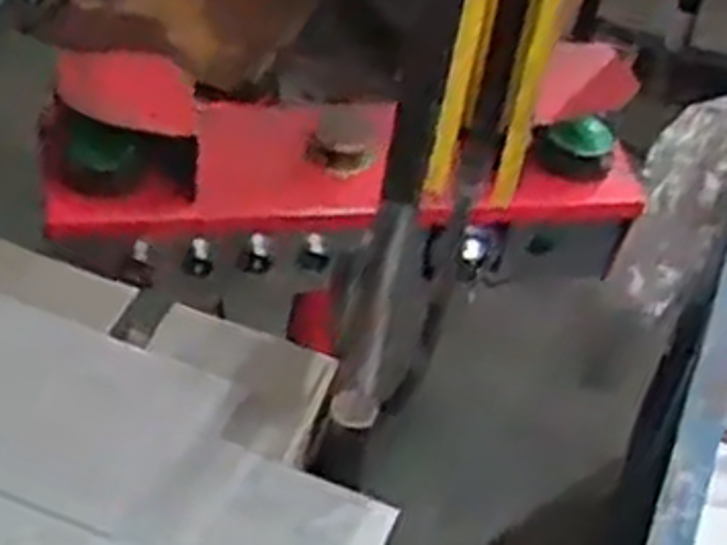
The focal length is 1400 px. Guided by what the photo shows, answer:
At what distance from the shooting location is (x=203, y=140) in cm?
124.6

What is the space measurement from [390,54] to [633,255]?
142.8 cm

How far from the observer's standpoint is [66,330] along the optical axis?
0.803 metres

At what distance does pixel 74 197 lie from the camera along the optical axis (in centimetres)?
123.5

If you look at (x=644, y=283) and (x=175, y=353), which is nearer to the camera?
(x=175, y=353)

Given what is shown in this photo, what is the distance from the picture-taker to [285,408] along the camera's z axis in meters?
0.777

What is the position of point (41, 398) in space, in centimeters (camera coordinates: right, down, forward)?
(-17.8, 7.0, 76.4)

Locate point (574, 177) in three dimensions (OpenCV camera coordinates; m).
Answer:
(0.199, -0.090, 1.355)

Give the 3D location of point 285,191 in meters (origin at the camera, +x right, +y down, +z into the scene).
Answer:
(-0.073, -0.075, 1.296)

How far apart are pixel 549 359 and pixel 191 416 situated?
1419 mm

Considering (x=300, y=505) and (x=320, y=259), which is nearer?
(x=300, y=505)

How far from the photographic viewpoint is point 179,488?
73.9cm

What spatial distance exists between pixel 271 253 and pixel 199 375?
54.0 centimetres

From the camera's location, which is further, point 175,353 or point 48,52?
point 48,52

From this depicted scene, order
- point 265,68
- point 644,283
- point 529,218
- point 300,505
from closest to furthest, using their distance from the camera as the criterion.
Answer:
point 300,505
point 529,218
point 644,283
point 265,68

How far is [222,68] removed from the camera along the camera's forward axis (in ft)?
9.261

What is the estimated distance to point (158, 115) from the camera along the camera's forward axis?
1.203 m

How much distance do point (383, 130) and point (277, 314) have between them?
206mm

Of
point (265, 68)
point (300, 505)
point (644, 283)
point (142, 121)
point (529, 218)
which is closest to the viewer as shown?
point (300, 505)

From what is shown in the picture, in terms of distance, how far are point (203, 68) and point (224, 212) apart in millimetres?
1604

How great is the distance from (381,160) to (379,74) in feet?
5.361

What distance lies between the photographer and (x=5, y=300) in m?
0.811

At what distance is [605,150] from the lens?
1362mm
